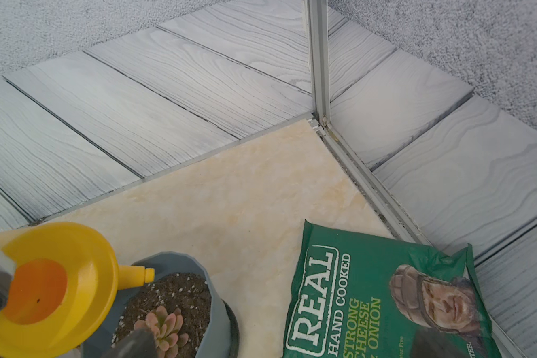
How much reach is still needed along the approach axis to get level with the grey pot at 215,323?
[A] 0.226 m [B] 0.122 m [C] 0.419 m [D] 0.777 m
B
Find the left/right offset of the grey pot at 215,323 relative to the tips of the gripper.
[A] left 0.071 m [B] right 0.071 m
A
